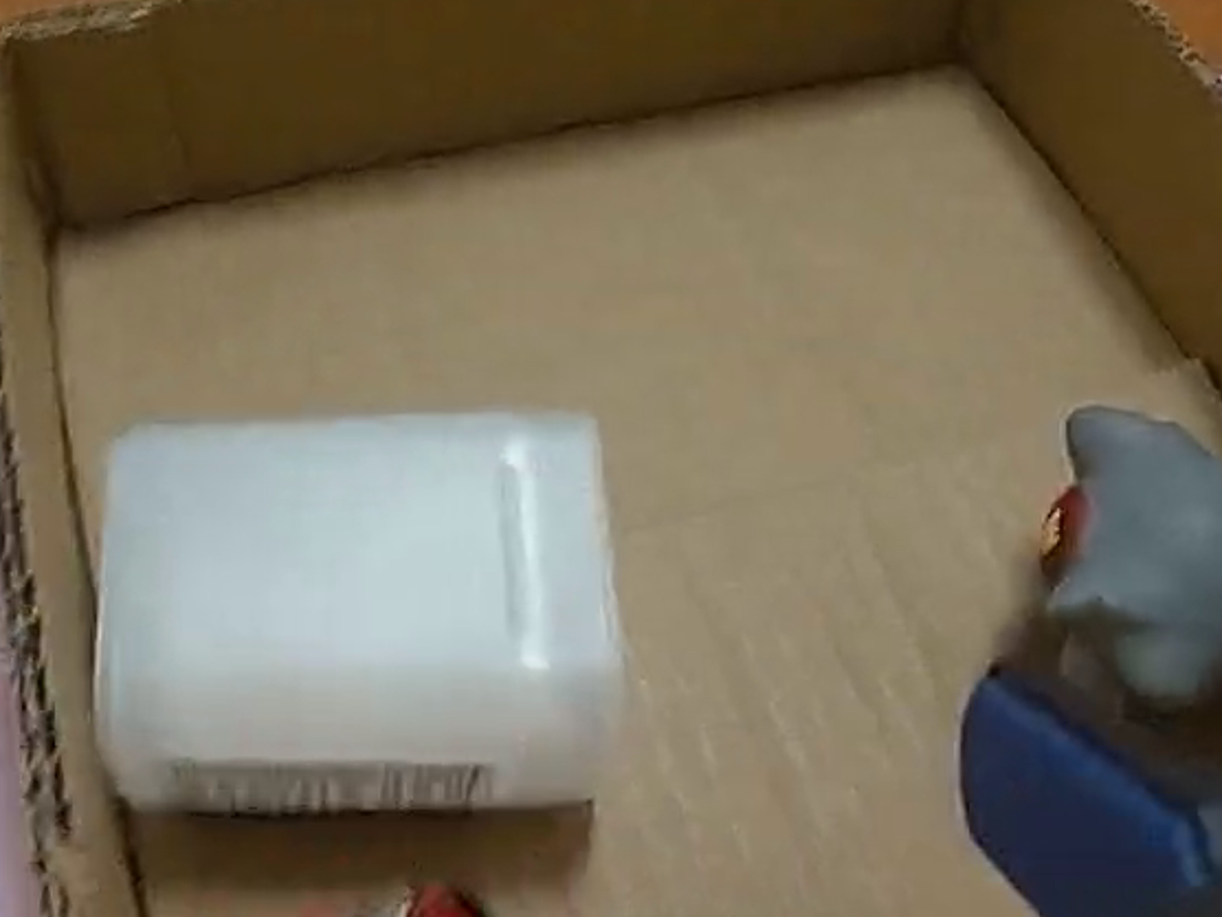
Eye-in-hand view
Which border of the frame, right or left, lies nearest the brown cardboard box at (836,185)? right
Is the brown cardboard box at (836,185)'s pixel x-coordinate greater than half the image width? yes
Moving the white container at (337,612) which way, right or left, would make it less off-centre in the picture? right
